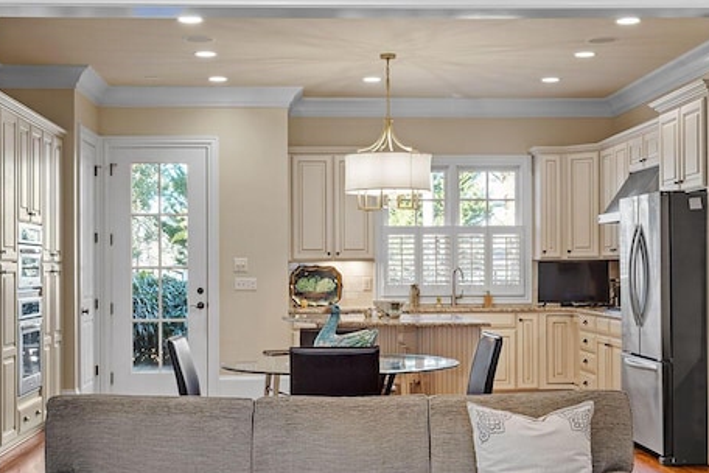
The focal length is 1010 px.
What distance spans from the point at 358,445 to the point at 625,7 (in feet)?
7.05

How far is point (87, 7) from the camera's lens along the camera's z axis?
414cm

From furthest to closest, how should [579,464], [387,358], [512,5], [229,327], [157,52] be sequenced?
[229,327]
[157,52]
[387,358]
[512,5]
[579,464]

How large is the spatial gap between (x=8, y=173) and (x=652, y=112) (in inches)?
196

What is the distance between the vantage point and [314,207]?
8.95 m

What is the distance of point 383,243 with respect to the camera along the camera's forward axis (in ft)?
30.4

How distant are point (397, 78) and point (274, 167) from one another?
4.30 ft

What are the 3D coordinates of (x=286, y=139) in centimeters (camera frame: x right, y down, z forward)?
(-58, -83, 862)

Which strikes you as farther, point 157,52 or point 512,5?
point 157,52

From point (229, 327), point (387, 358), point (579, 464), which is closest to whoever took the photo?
point (579, 464)

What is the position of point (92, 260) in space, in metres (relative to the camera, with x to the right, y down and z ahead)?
(-2.17, 0.20, 8.33)

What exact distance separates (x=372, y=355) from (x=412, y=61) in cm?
361

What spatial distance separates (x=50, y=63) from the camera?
290 inches

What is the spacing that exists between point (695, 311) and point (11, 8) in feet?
14.1

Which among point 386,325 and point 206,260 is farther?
point 206,260

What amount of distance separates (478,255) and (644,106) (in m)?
2.03

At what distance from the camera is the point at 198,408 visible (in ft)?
11.1

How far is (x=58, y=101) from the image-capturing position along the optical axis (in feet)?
25.1

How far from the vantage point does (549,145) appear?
363 inches

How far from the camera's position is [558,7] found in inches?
164

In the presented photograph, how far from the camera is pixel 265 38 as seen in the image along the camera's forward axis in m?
6.57

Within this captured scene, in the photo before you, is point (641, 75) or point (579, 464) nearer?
point (579, 464)

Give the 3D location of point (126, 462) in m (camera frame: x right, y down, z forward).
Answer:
(-0.75, 0.75, 3.30)
